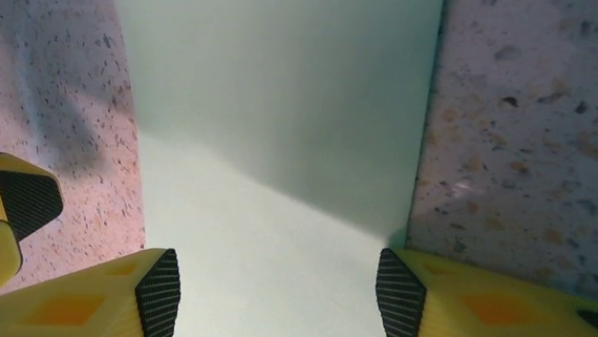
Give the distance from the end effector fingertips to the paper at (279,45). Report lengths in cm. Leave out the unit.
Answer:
5
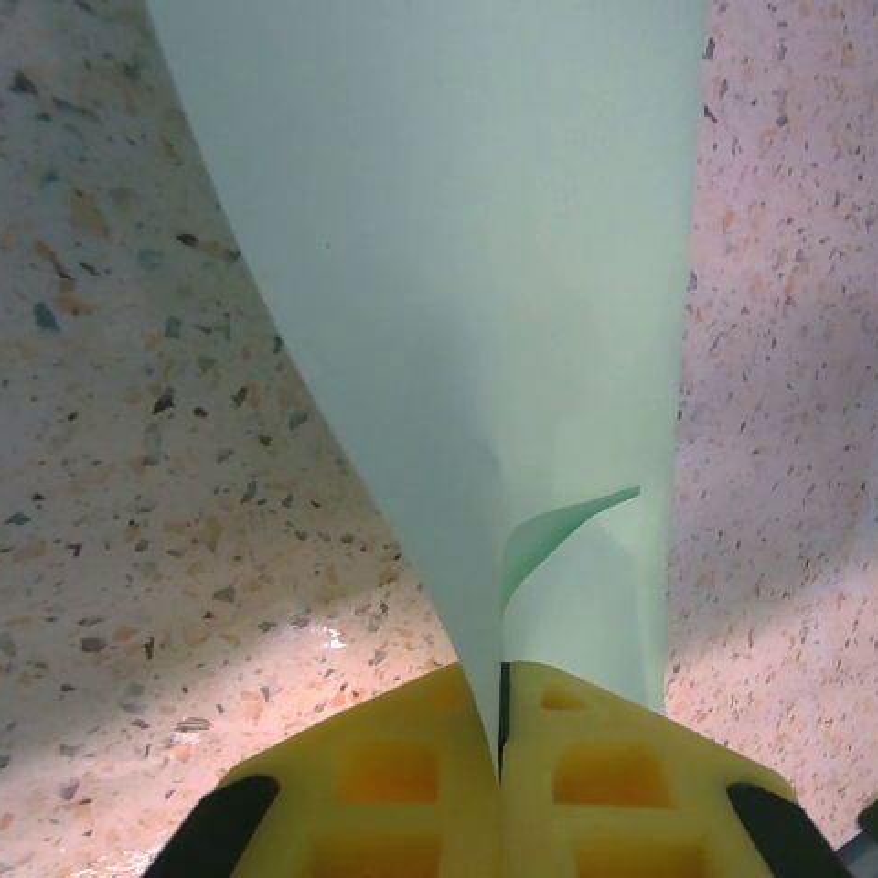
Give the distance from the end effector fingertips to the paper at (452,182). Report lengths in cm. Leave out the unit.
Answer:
7
